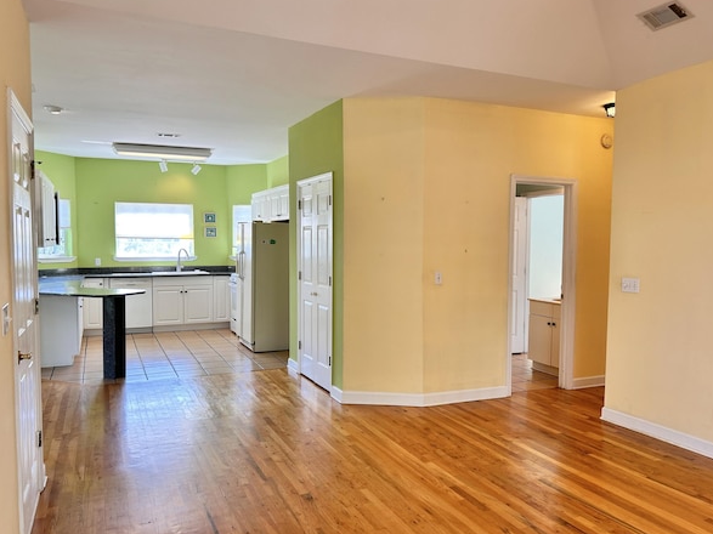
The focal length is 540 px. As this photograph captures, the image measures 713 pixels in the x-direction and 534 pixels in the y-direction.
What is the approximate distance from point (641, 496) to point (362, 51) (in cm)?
314

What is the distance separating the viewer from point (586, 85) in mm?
4205

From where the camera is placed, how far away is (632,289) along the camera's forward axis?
4129mm

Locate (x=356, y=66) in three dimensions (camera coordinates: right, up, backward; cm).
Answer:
(0, 140, -378)

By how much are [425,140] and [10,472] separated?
3658mm

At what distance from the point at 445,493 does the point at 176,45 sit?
10.4 ft

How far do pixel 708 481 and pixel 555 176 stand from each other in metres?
2.83

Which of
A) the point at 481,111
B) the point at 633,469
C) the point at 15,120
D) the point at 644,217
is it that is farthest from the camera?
the point at 481,111

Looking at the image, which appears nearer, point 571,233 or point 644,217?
point 644,217

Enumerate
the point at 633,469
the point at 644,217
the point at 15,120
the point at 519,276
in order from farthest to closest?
1. the point at 519,276
2. the point at 644,217
3. the point at 633,469
4. the point at 15,120

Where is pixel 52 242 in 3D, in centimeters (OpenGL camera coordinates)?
(-313, 26, -561)

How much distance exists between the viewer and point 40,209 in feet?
11.4

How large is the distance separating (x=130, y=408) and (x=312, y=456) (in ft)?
6.26

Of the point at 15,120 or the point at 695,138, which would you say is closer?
the point at 15,120

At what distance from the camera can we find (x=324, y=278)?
16.6 feet

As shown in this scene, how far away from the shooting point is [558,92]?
4.41 m

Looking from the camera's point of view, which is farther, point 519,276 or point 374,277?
point 519,276

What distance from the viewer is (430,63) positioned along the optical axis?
3712mm

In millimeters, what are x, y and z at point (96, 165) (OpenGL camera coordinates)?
(-4075, 1589, -8529)

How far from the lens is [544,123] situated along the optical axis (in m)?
5.00

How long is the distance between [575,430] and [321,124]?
11.1 ft

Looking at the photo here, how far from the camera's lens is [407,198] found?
15.1ft

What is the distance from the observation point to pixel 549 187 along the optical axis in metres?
5.93
